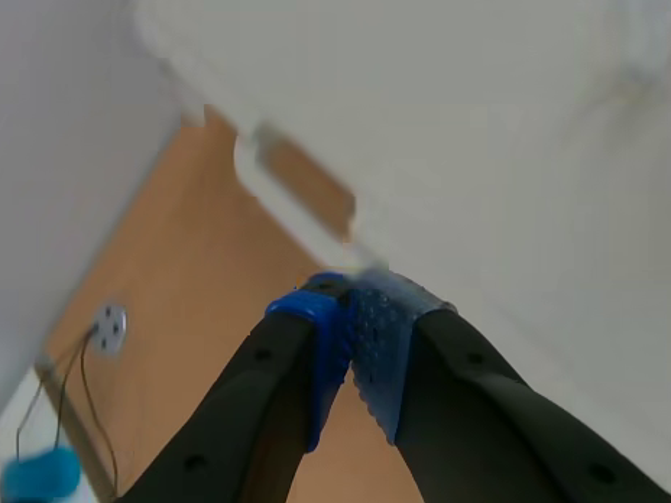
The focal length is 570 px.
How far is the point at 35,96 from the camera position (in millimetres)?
620

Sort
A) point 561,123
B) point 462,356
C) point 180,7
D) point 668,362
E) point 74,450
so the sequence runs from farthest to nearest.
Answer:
1. point 74,450
2. point 180,7
3. point 561,123
4. point 668,362
5. point 462,356

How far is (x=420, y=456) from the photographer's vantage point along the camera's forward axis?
3.94 inches

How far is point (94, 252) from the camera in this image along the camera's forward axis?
79.1 centimetres

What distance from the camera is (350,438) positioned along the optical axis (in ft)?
1.733

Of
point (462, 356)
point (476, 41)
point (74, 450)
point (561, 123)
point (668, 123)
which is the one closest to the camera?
point (462, 356)

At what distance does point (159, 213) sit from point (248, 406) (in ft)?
2.330

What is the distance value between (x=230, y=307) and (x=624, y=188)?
18.53 inches

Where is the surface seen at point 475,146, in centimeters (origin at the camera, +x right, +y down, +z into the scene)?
(7.0, -5.3, 29.6)

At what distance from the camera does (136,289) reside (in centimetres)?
73.8

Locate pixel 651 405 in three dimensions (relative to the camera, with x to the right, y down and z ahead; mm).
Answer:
(125, 61, 229)

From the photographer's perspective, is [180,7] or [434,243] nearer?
[434,243]

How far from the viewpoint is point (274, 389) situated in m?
0.081

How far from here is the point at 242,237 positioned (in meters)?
0.662

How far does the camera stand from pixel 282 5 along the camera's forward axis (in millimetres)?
392

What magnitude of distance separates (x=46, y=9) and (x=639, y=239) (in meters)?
0.595

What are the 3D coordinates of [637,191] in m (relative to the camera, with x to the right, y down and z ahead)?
(0.129, -0.026, 0.252)

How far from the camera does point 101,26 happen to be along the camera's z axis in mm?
626

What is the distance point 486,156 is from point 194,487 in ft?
0.846

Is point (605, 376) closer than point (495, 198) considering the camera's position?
Yes

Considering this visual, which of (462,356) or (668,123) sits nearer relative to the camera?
(462,356)

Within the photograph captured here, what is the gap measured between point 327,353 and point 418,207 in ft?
0.670

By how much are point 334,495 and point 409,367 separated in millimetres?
474
